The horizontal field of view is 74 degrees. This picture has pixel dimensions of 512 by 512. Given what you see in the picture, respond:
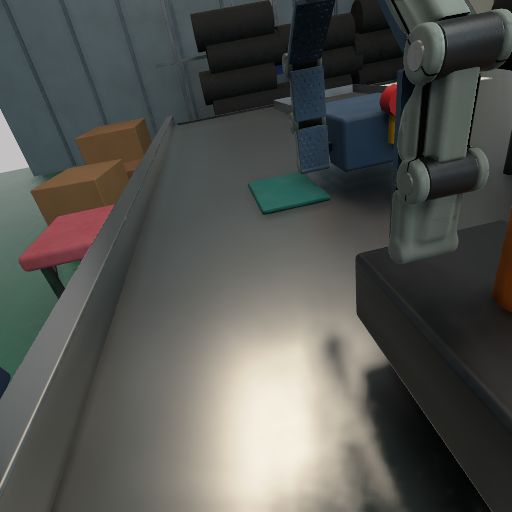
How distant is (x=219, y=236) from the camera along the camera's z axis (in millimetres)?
434

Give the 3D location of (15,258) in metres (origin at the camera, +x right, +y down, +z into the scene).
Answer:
(-1.936, 0.020, 2.716)

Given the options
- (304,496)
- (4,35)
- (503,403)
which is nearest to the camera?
(503,403)

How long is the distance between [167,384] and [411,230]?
0.19m

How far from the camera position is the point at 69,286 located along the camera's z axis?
0.30 meters

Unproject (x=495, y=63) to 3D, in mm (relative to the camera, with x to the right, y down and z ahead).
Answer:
(71, -57, 101)

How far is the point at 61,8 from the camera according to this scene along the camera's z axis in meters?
4.72

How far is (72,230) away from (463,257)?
60.70 inches

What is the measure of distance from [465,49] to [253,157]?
0.70m

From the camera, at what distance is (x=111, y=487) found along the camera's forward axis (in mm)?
183

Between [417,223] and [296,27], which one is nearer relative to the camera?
[417,223]

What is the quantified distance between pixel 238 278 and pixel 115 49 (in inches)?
236.64

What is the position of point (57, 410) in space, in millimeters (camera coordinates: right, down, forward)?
(-119, 93, 203)

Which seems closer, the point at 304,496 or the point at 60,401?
the point at 304,496

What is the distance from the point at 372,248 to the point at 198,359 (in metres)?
0.21

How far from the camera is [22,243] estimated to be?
2.99 meters

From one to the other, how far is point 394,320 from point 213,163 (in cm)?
68.0

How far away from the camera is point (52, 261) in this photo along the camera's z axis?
1296 millimetres

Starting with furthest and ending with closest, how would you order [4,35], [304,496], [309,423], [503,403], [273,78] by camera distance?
[4,35] > [273,78] > [309,423] > [304,496] > [503,403]

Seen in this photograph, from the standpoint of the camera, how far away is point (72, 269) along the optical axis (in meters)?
2.37

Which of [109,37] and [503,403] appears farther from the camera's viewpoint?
[109,37]

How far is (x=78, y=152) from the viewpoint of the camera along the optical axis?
561.5 centimetres

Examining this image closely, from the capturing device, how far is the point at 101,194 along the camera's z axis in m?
2.51
